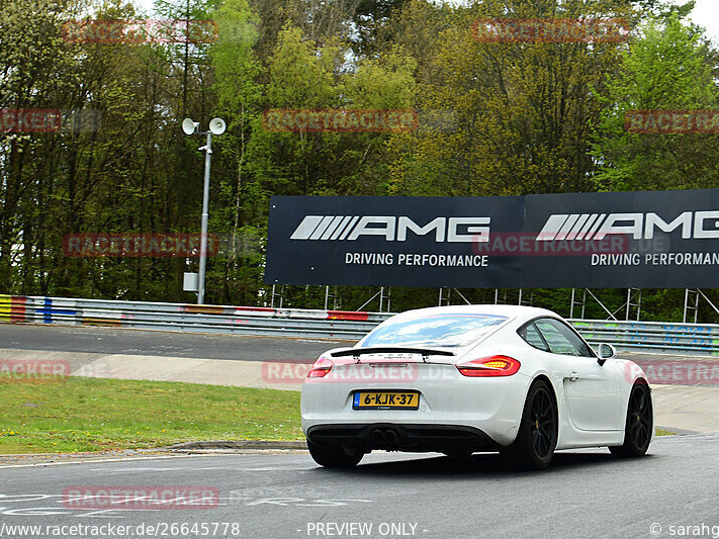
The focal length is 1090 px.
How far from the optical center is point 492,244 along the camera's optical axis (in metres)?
34.6

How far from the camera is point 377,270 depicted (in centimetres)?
3634

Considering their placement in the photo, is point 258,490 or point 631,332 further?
point 631,332

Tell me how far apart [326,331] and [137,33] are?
1923cm

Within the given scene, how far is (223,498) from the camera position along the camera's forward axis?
708 centimetres

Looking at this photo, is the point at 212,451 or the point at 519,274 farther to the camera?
the point at 519,274

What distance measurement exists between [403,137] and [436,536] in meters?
41.2

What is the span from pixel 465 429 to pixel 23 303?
31541 mm

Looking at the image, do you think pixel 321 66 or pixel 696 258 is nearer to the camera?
pixel 696 258

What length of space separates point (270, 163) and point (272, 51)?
5.97 metres

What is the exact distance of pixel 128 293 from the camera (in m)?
47.6

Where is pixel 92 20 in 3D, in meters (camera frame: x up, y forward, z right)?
(10.09, 44.15, -10.83)

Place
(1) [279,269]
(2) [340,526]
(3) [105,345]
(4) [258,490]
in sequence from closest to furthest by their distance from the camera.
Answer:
(2) [340,526] → (4) [258,490] → (3) [105,345] → (1) [279,269]

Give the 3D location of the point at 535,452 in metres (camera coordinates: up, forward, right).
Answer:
(-1.45, 8.61, 1.39)

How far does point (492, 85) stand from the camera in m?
45.7

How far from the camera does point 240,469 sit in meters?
9.16

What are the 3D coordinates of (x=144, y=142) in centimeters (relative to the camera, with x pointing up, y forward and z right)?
(582, 4971, -984)

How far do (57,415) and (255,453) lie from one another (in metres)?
4.86

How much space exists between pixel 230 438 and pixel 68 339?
60.7ft

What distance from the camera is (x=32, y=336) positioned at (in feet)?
102

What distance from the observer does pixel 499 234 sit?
34459mm

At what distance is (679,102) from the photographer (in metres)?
43.7

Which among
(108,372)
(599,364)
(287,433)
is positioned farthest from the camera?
(108,372)
